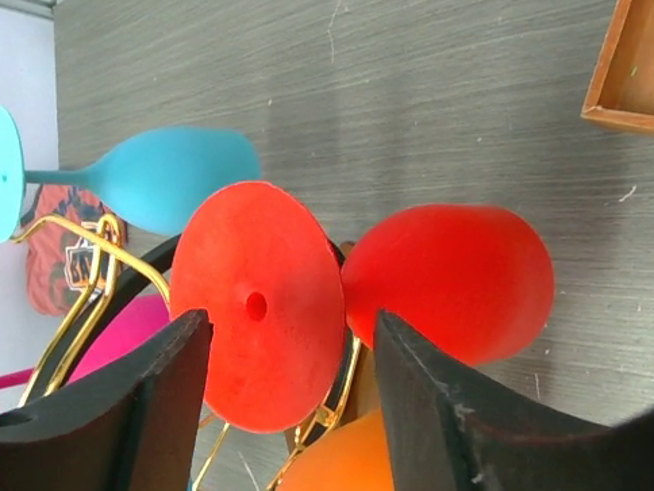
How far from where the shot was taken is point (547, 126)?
0.353m

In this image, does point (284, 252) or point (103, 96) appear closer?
point (284, 252)

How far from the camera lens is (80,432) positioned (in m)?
0.063

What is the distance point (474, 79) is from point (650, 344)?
205 millimetres

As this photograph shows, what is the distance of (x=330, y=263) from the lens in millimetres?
141

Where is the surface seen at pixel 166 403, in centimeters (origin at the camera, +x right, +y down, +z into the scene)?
(-3.1, 3.1, 10.2)

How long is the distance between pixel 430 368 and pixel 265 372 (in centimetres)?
7.0

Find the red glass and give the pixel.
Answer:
[456,277]

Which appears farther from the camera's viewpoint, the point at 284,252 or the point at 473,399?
the point at 284,252

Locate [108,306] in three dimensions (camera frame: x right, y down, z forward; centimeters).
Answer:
(-9.9, 2.8, 23.5)

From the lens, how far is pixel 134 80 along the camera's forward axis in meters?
0.655

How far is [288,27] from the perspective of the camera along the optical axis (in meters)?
0.490

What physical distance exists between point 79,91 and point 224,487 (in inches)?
22.70

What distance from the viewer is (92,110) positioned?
0.727 metres

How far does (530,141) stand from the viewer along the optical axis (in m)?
0.360

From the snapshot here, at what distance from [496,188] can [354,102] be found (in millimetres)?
143

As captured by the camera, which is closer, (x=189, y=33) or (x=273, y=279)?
(x=273, y=279)

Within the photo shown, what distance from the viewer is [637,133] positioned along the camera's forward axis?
0.322m
